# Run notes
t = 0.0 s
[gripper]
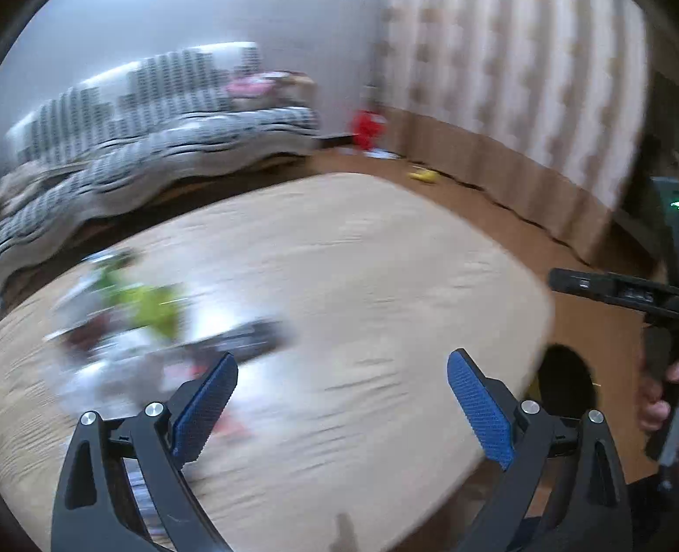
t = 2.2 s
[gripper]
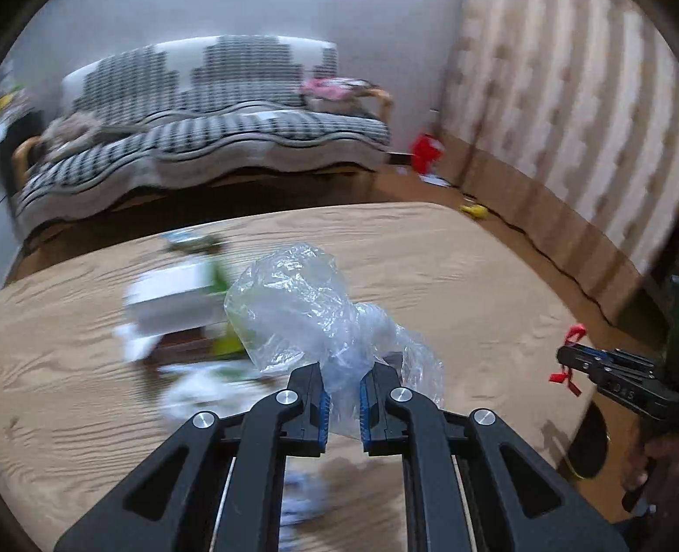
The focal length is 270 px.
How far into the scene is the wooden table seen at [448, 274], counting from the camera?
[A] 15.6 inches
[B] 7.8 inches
A
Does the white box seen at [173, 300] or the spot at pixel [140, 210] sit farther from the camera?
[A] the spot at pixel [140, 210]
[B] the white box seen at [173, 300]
A
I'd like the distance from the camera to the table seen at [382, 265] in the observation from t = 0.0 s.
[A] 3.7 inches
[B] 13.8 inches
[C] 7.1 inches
B
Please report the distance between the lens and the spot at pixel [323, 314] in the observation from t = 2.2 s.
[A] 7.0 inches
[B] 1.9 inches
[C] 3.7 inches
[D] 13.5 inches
C
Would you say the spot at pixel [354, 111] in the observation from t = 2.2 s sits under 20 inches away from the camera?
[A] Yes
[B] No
B
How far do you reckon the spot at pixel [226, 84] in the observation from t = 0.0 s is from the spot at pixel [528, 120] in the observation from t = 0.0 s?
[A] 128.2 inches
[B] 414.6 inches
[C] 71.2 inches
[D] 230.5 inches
C
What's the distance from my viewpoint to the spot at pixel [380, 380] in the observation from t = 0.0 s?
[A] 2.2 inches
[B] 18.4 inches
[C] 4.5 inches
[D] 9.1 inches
D
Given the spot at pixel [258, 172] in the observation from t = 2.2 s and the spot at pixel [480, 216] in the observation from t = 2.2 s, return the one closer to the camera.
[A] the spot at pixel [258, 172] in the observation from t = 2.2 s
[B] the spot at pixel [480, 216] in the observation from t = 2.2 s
A
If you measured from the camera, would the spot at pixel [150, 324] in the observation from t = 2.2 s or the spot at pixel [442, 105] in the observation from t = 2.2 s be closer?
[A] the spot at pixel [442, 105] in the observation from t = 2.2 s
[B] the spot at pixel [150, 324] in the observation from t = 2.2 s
B
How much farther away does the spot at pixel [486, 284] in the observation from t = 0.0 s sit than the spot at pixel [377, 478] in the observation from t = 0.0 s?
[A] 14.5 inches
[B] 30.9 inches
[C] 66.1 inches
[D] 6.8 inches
D
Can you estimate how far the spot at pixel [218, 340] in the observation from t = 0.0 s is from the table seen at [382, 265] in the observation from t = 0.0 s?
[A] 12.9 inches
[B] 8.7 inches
B
